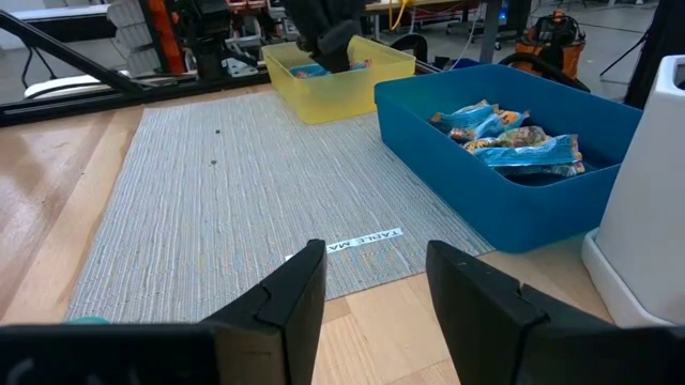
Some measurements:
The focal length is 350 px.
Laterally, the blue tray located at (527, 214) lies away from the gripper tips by one hundred fifteen millimetres right.
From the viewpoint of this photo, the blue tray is two hundred thirty-eight millimetres away.
